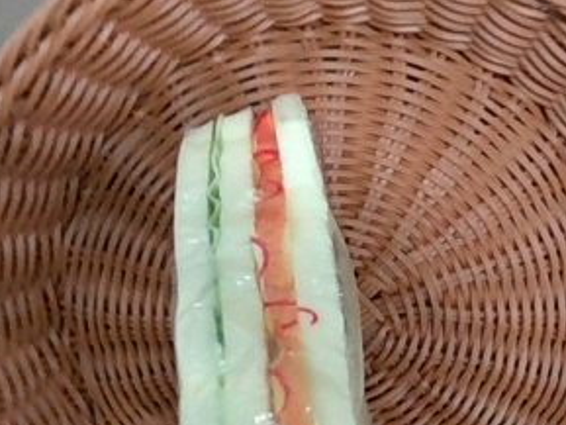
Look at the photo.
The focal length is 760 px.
From where this photo was taken, how far away is the sandwich at pixel (265, 349)?
approx. 0.212 meters
What's the z-distance of the spot at pixel (271, 12) from the camera?
approx. 0.277 meters
Tell me which of the spot at pixel (124, 20) and the spot at pixel (104, 208) is more distant from the lens.
the spot at pixel (104, 208)
what is distance of the spot at pixel (565, 239) to the camera
approx. 0.287 meters
What's the camera depth reading for the spot at pixel (245, 130)?
approx. 0.262 meters
How far does the camera sit from the spot at pixel (420, 388)?
approx. 0.301 meters
What's the depth of the spot at pixel (259, 67) in this frame?
approx. 0.289 meters
